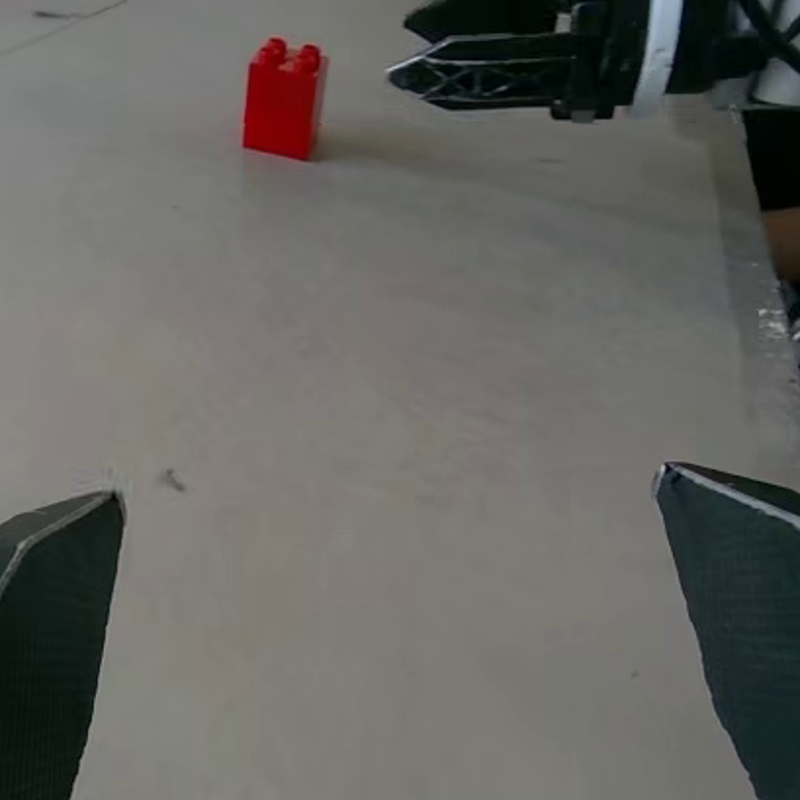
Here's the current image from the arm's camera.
Query: I'd like to know the width of the red cube.
Result: The breadth of the red cube is about 3.4 centimetres.
Query: From this vantage point, how far off is the red cube?
Result: Along the camera's viewing axis, the red cube is 34.0 centimetres out.
Query: What is the maximum extent of the red cube?
Result: The length of the red cube is about 4.8 centimetres.
